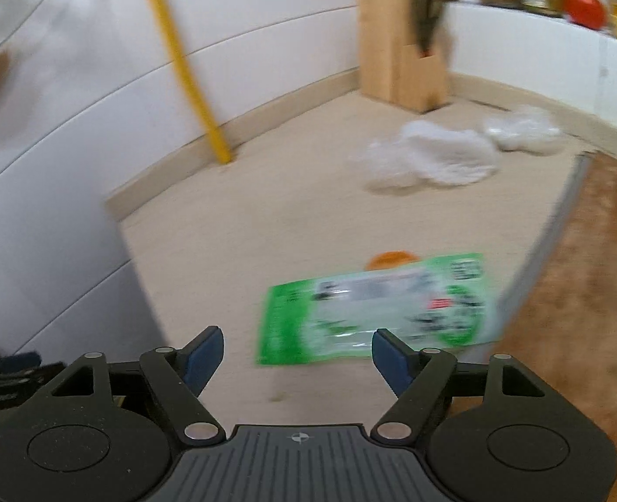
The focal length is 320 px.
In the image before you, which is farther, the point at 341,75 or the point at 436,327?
the point at 341,75

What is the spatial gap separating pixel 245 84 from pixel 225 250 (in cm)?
32.3

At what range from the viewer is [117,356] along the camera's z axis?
0.533m

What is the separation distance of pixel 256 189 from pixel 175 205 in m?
0.120

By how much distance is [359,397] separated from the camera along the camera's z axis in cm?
19.0

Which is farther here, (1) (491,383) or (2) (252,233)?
(2) (252,233)

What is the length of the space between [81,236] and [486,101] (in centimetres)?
68.7

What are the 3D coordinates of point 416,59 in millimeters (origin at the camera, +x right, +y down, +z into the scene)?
(168, -297, 425)

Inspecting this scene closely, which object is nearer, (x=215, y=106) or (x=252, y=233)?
(x=252, y=233)

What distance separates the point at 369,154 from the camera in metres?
0.355

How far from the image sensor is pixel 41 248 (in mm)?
375

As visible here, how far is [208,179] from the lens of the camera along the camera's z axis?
18.11 inches

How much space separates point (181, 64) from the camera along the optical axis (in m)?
0.382

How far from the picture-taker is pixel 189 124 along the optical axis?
0.461 meters

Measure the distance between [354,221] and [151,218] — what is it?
281mm

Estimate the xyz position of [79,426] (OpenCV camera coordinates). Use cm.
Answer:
(-4.6, 3.5, 4.6)

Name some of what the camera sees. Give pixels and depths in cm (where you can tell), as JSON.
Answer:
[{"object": "orange scrap", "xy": [390, 259], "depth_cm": 26.6}, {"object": "yellow pole", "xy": [187, 72], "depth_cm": 39.3}, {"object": "wooden cutting board", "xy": [594, 278]}, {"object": "beige counter", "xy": [283, 208], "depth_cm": 36.1}, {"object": "red tomato", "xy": [585, 7]}, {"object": "wooden knife block", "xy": [401, 46], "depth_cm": 42.1}]

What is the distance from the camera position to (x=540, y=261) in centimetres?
22.3
